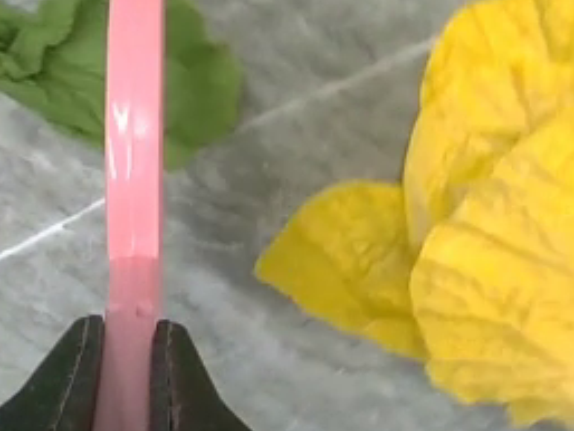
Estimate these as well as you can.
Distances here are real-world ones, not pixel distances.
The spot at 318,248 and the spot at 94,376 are 21.7 cm apart.
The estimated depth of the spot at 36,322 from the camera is 32.3 cm.
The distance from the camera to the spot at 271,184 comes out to 32.5 cm.
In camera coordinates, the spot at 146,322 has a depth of 13.1 cm.
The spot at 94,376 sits 10.9 cm from the camera.
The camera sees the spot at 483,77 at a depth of 31.3 cm.
